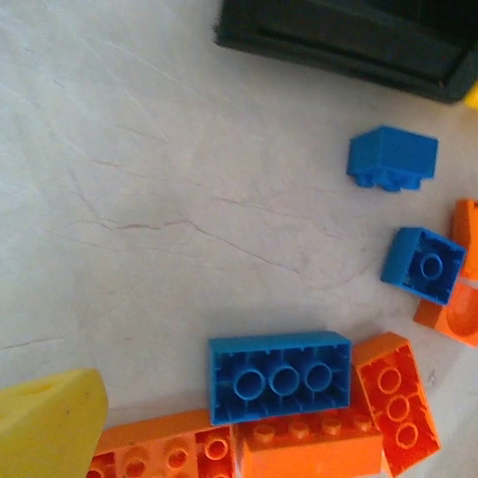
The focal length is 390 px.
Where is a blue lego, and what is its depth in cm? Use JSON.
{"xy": [284, 373], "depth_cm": 17.8}
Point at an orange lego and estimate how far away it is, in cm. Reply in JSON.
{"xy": [388, 388], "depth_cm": 19.3}
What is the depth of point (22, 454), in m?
0.066
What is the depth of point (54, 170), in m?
0.160
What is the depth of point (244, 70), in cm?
18.4
